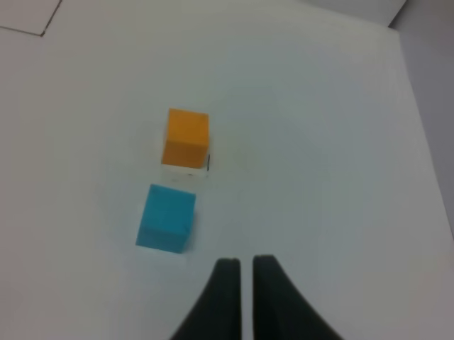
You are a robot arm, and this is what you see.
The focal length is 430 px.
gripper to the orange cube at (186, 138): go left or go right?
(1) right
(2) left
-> 2
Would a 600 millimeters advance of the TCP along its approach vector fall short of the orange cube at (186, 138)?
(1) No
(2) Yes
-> 1
